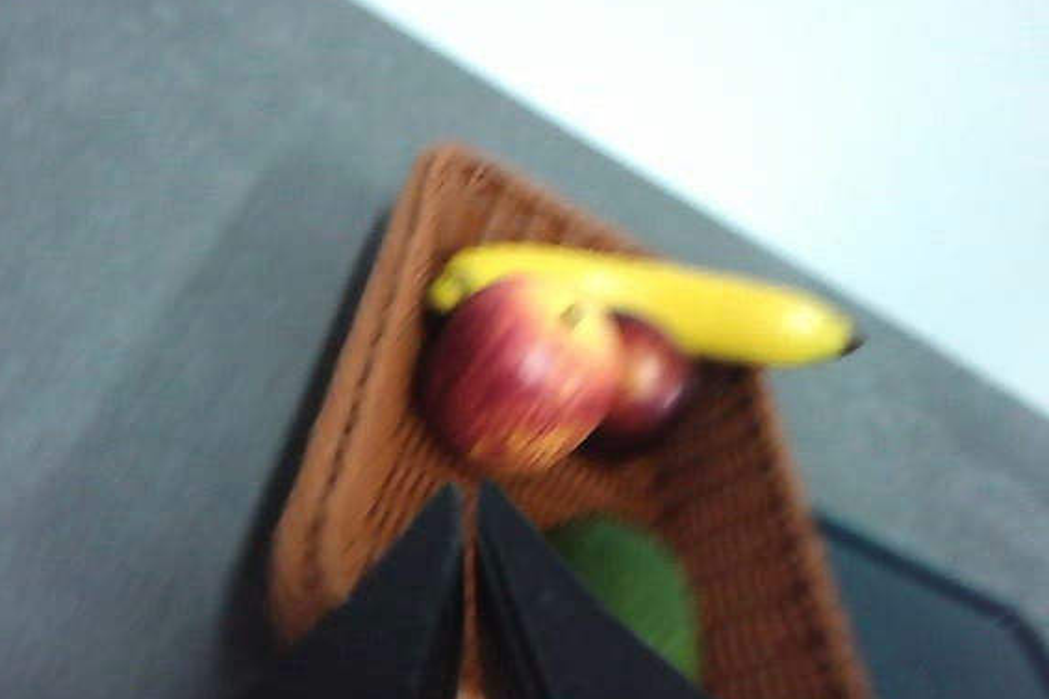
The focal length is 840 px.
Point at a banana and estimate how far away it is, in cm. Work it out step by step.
Pixel: (660, 305)
Opposite edges: (444, 267), (860, 340)
Apparent size = sqrt((860 - 444)^2 + (340 - 267)^2) = 422 px
Real size: about 19.2 cm
Depth = focal length * real size / apparent size = 840 * 19.2 / 422 = 38.2 cm
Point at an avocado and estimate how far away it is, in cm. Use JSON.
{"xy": [632, 586], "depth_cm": 24.5}
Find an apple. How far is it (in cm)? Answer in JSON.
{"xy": [516, 375], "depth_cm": 29.1}
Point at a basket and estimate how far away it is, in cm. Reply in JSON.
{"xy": [345, 471], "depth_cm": 21.5}
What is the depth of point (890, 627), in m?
0.419
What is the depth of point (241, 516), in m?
0.263
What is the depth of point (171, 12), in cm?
49.3
